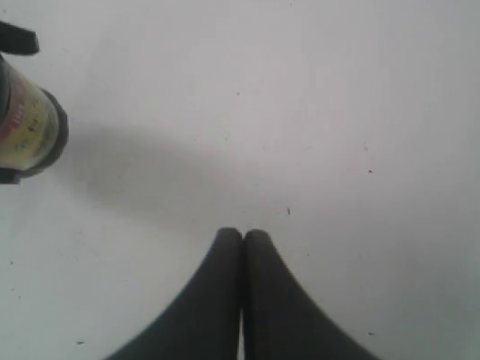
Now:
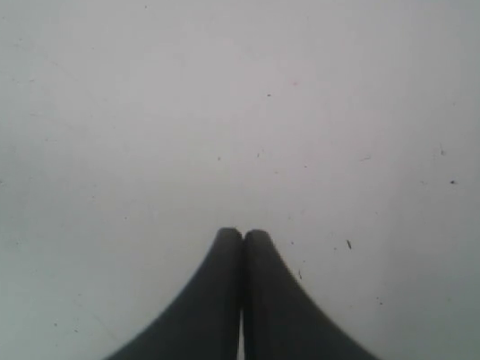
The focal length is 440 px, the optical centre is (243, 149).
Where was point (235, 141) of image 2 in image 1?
[212, 129]
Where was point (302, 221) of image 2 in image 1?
[257, 194]
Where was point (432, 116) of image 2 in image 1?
[362, 124]
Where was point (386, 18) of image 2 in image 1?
[337, 44]
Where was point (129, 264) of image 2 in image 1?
[122, 216]
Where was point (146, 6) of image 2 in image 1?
[149, 15]
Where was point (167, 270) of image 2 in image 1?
[151, 223]
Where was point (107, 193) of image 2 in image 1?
[108, 161]
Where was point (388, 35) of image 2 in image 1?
[337, 57]
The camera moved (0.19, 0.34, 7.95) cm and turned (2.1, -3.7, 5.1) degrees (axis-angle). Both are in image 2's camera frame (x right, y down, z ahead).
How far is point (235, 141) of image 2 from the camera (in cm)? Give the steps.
In image 1: (212, 129)
Lens distortion: small
Without the rotation = (212, 129) rotated by (-2.1, 3.7, -5.1) degrees = (240, 147)
Shift in y = 147 - 141 = 6 px, too small to triangulate
Depth by eye ≈ 27.0 cm
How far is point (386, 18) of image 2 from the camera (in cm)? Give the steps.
In image 1: (337, 44)
Lens distortion: small
Without the rotation = (337, 44) rotated by (-2.1, 3.7, -5.1) degrees = (357, 50)
Shift in y = 50 - 18 = 32 px
Pixels from centre = 50 - 149 = -99 px
Depth = (focal length · move down - pixels from centre · move ahead) / shift = (440 · 0.34 - (-99) · 7.95) / 32 = (149.6 - (-787.05)) / 32 = 936.65 / 32 = 29.3 cm
